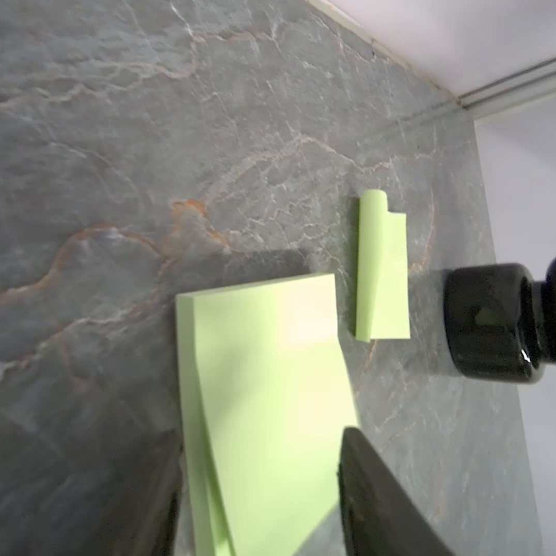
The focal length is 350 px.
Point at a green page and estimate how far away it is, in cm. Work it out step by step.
Pixel: (384, 302)
Edge pixels: (382, 191), (382, 338)
Size in the image = 338 - 191 = 147 px
True size ≈ 7.2 cm
Distance = focal length · true size / size in the image = 350 · 7.2 / 147 = 17.1 cm
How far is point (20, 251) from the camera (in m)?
0.082
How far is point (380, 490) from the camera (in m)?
0.071
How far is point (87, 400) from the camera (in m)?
0.087
